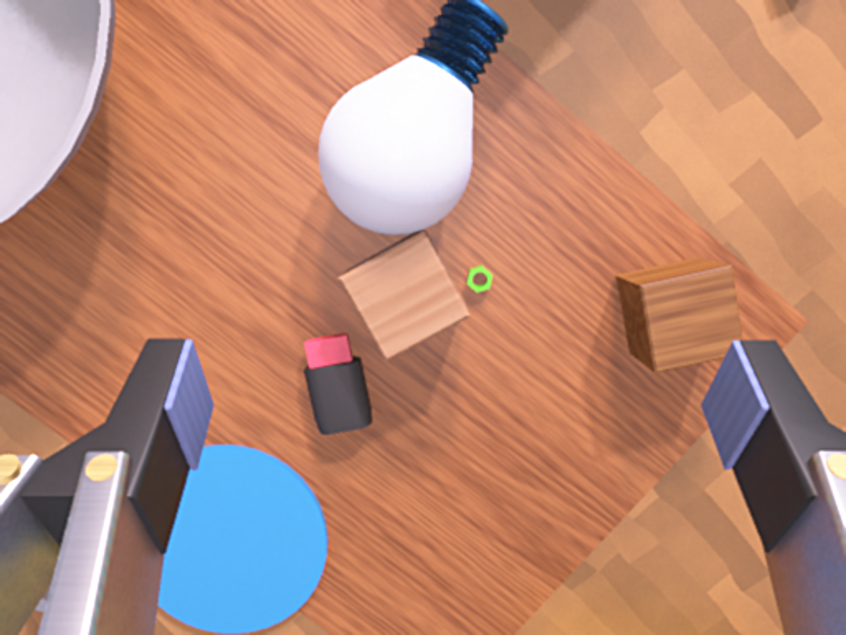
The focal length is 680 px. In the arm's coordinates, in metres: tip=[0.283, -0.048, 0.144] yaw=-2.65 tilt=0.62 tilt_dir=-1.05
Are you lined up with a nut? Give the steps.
Nut: at (483, 286)
Going straight down, the gripper lands at: (445, 292)
Gap right in the picture ≈ 0.017 m
Gap up in the picture ≈ -0.002 m
Picture right, in the arm's axes = (cos(yaw), sin(yaw)) = (cos(-2.65), sin(-2.65)) = (-0.882, -0.472)
Picture up, in the arm's axes = (-sin(yaw), cos(yaw)) = (0.472, -0.882)
Move = gap right × picture right + gap up × picture up = 0.017 × (-0.882, -0.472) + (-0.002) × (0.472, -0.882) = (-0.016, -0.006) m
Target = tip + move = (0.283, -0.048) + (-0.016, -0.006) = (0.267, -0.054) m
Distance to move = √((-0.016)² + (-0.006)²) = 0.017 m
Lined up (within 0.02 m)? 0.017 < 0.02, so yes
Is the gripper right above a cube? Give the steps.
Cube: at (403, 295)
Going straight down, the gripper lands at: (445, 292)
Gap right in the picture ≈ -0.015 m
Gap up in the picture ≈ -0.001 m
Picture right, in the arm's axes = (cos(yaw), sin(yaw)) = (cos(-2.65), sin(-2.65)) = (-0.882, -0.472)
Picture up, in the arm's axes = (-sin(yaw), cos(yaw)) = (0.472, -0.882)
Move = gap right × picture right + gap up × picture up = -0.015 × (-0.882, -0.472) + (-0.001) × (0.472, -0.882) = (0.013, 0.008) m
Target = tip + move = (0.283, -0.048) + (0.013, 0.008) = (0.296, -0.040) m
Distance to move = √(0.013² + 0.008²) = 0.015 m
Lined up (within 0.02 m)? 0.015 < 0.02, so yes
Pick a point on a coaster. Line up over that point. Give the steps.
Coaster: at (242, 543)
Going straight down, the gripper lands at: (445, 292)
Gap right in the picture ≈ -0.089 m
Gap up in the picture ≈ -0.118 m
Picture right, in the arm's axes = (cos(yaw), sin(yaw)) = (cos(-2.65), sin(-2.65)) = (-0.882, -0.472)
Picture up, in the arm's axes = (-sin(yaw), cos(yaw)) = (0.472, -0.882)
Move = gap right × picture right + gap up × picture up = -0.089 × (-0.882, -0.472) + (-0.118) × (0.472, -0.882) = (0.023, 0.146) m
Target = tip + move = (0.283, -0.048) + (0.023, 0.146) = (0.306, 0.098) m
Distance to move = √(0.023² + 0.146²) = 0.148 m
Lined up before the move (within 0.02 m)? 0.148 ≥ 0.02, so no
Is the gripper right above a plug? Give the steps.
Plug: at (336, 386)
Going straight down, the gripper lands at: (445, 292)
Gap right in the picture ≈ -0.044 m
Gap up in the picture ≈ -0.042 m
Picture right, in the arm's axes = (cos(yaw), sin(yaw)) = (cos(-2.65), sin(-2.65)) = (-0.882, -0.472)
Picture up, in the arm's axes = (-sin(yaw), cos(yaw)) = (0.472, -0.882)
Move = gap right × picture right + gap up × picture up = -0.044 × (-0.882, -0.472) + (-0.042) × (0.472, -0.882) = (0.019, 0.058) m
Target = tip + move = (0.283, -0.048) + (0.019, 0.058) = (0.302, 0.010) m
Distance to move = √(0.019² + 0.058²) = 0.061 m
Lined up (within 0.02 m)? 0.061 ≥ 0.02, so no
